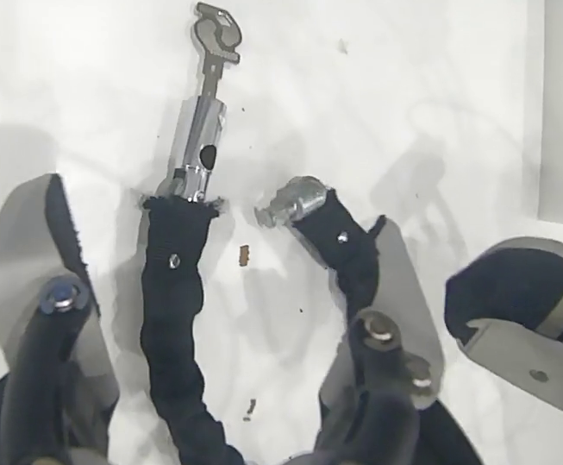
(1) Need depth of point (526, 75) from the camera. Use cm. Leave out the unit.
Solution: 36.1
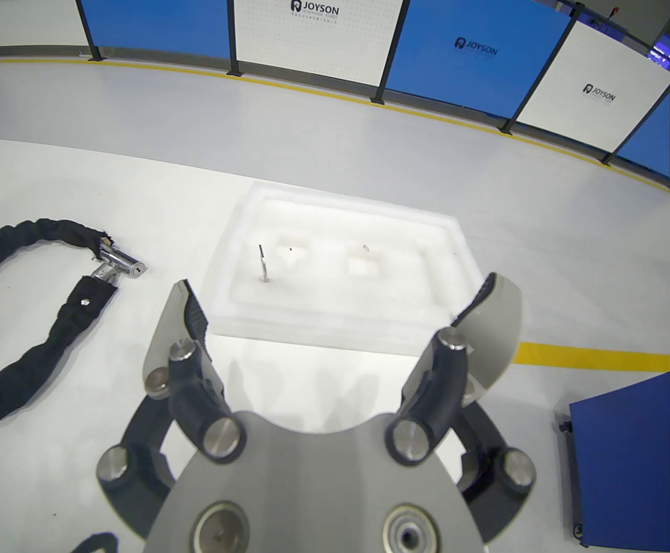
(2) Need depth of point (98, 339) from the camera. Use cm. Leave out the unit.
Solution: 22.9
